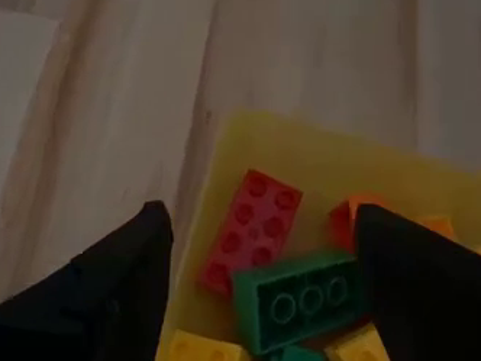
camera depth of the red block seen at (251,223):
9.2 inches
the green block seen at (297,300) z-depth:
8.2 inches
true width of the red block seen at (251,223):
1.2 inches
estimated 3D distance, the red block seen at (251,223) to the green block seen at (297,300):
1.7 inches
